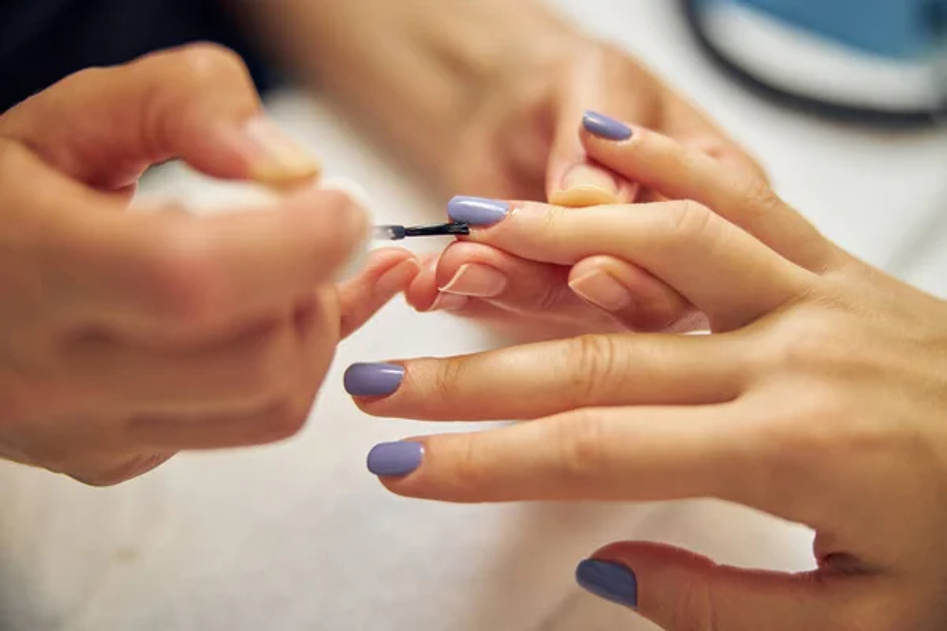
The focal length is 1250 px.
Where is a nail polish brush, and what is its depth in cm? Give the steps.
Pixel: (419, 231)
Edge pixels: (373, 234), (469, 227)
Apparent size = sqrt((469 - 373)**2 + (234 - 227)**2) = 96 px
True size ~ 1.9 cm
Depth = focal length * true size / apparent size = 1250 * 1.9 / 96 = 24.7 cm
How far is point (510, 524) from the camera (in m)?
0.277
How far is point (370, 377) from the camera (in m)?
0.243
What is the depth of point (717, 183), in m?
0.264
